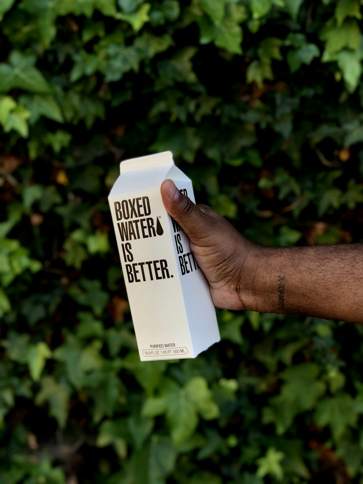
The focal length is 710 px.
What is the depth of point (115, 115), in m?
0.97
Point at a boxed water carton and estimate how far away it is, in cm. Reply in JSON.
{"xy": [160, 263], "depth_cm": 61.2}
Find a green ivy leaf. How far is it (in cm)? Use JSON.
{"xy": [183, 406], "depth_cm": 94.7}
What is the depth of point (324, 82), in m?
0.94
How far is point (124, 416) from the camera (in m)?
1.02
